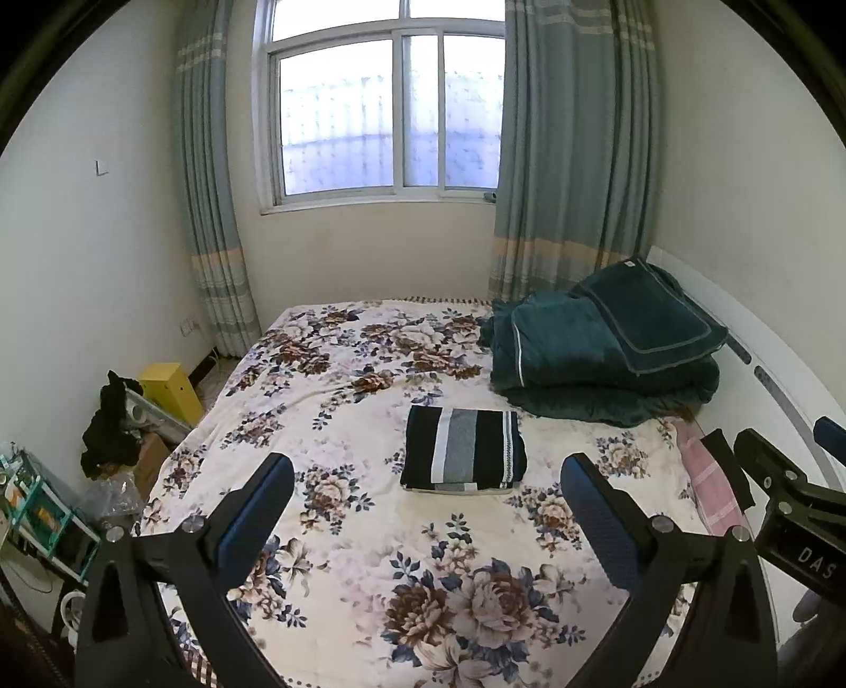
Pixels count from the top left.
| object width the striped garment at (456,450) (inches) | 11.0 |
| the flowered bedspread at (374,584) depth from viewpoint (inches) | 21.0 |
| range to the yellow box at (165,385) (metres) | 1.218 |
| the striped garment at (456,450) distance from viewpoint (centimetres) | 72.5 |
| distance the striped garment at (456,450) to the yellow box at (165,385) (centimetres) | 145.5 |
